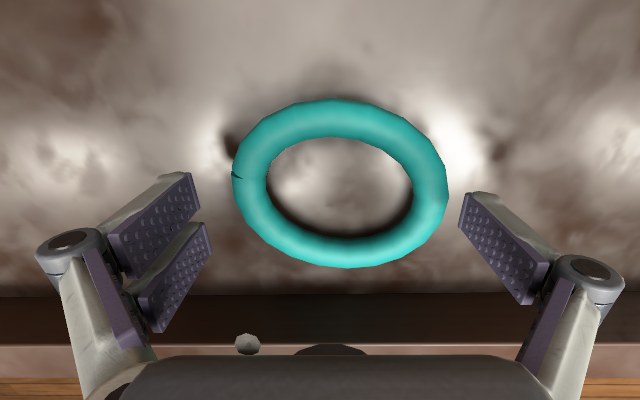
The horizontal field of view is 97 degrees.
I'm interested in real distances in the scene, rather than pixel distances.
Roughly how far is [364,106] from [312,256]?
0.283 feet

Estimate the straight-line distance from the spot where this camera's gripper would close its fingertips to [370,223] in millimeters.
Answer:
48

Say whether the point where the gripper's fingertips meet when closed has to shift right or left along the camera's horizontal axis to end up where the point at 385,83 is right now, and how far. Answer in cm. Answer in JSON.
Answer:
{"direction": "right", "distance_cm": 2.7}

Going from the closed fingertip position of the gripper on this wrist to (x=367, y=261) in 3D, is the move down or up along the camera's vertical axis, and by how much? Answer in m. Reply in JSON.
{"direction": "down", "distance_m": 0.030}

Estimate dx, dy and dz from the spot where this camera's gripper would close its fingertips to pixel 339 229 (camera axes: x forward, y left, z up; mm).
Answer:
(42, -7, -13)

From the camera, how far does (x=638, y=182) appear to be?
0.511ft

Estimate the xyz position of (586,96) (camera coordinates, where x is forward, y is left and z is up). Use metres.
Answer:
(0.135, -0.128, 0.050)

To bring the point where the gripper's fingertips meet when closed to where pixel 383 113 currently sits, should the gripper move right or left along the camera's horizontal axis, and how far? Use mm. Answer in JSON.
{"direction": "right", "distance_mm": 24}

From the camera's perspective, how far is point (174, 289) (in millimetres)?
111

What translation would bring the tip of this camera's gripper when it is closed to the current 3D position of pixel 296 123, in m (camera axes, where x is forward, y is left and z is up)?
(-0.006, 0.015, 0.040)

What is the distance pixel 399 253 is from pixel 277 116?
0.326 ft

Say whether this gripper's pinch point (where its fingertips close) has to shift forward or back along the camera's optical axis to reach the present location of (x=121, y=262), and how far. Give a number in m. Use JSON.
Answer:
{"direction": "back", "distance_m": 0.045}

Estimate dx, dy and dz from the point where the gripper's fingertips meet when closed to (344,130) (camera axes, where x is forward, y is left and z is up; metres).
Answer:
(-0.004, -0.007, 0.037)

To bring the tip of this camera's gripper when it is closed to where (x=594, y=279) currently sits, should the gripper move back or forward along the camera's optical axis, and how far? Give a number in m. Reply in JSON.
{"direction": "back", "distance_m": 0.056}

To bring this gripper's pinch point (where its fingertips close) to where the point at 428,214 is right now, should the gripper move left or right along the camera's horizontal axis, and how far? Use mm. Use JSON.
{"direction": "right", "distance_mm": 52}

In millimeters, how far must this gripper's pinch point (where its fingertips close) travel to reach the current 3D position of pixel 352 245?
42

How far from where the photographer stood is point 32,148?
0.505ft

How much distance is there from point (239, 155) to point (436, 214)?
10.5 cm

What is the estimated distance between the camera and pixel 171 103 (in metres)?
0.14

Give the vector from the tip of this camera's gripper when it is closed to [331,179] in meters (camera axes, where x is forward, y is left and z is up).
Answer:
(0.026, -0.002, 0.017)
